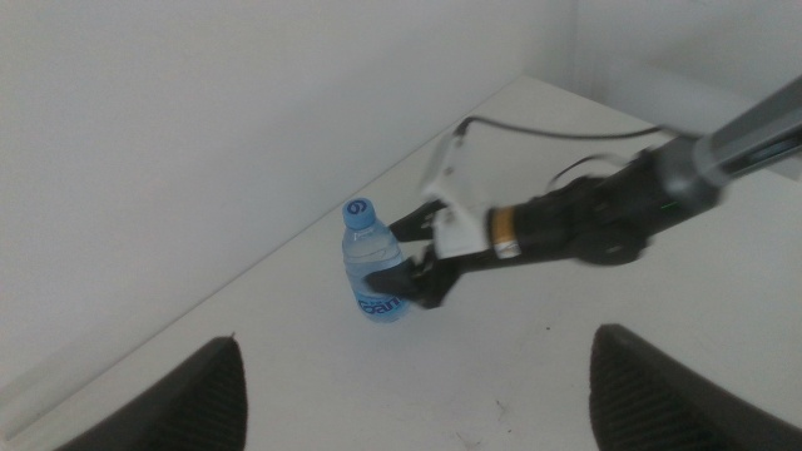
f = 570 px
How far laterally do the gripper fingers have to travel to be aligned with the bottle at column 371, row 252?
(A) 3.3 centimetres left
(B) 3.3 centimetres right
A
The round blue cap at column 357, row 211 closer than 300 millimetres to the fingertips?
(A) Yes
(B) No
B
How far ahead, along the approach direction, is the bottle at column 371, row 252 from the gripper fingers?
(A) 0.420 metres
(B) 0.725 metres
A
